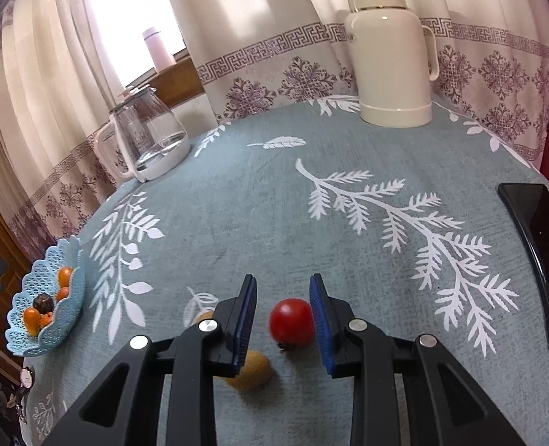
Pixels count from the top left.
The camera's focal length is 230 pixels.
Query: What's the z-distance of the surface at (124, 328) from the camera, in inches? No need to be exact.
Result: Around 7 inches.
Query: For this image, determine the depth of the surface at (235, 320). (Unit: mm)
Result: Close to 84 millimeters.
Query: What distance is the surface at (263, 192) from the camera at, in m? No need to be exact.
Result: 0.26 meters or so.
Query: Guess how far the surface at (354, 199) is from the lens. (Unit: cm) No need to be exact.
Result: Maybe 20 centimeters.
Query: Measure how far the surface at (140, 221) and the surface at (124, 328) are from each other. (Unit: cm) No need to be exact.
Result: It's about 18 centimeters.
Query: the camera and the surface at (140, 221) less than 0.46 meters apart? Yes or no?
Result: yes
